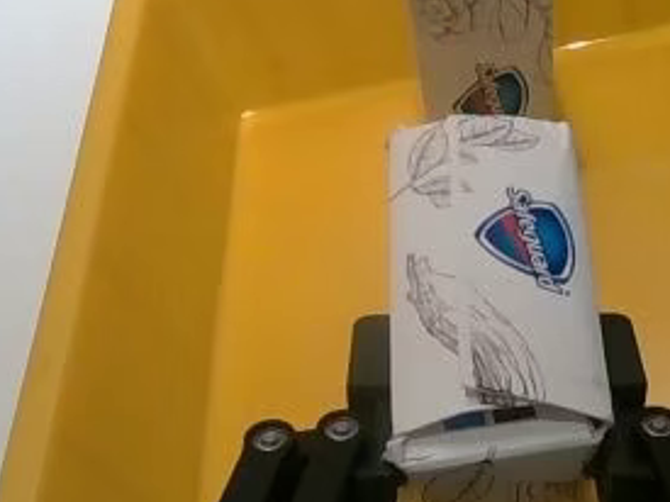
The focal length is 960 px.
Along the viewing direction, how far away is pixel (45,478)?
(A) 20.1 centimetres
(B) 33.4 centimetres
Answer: A
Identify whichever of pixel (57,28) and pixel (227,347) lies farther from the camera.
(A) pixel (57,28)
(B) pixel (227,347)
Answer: A
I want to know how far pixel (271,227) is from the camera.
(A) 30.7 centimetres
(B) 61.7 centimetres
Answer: A
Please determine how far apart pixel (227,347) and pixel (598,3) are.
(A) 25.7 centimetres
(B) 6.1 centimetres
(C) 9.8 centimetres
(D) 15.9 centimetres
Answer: D
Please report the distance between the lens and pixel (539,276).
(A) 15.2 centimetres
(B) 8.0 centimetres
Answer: A
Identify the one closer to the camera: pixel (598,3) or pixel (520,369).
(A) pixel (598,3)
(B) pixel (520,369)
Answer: B
